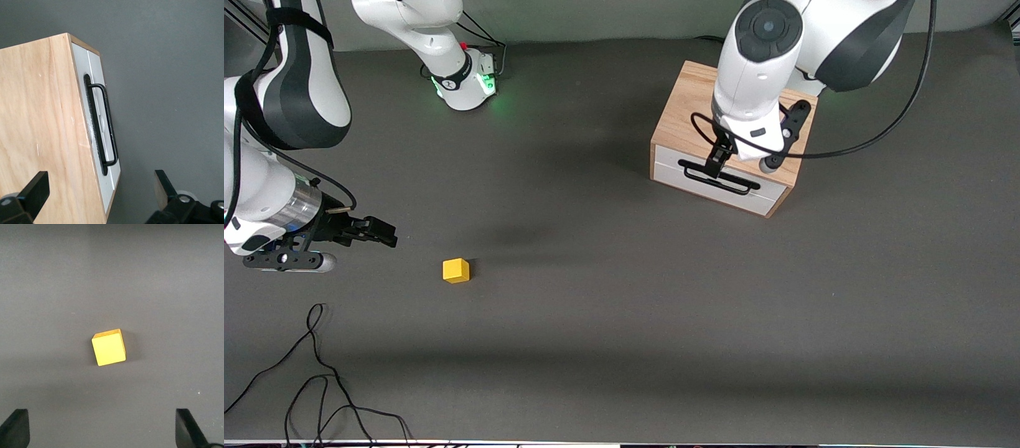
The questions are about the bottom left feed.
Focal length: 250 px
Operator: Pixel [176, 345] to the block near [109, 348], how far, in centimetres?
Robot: Close to 13.8 cm.
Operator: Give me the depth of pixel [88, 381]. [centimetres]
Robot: Estimated at 49.7 cm.
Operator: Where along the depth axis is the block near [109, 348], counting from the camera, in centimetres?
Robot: 42.9 cm.
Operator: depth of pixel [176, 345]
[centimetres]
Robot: The depth is 48.0 cm.
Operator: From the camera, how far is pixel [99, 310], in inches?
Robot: 18.6 in, roughly.
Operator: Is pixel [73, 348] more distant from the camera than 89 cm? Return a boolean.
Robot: False
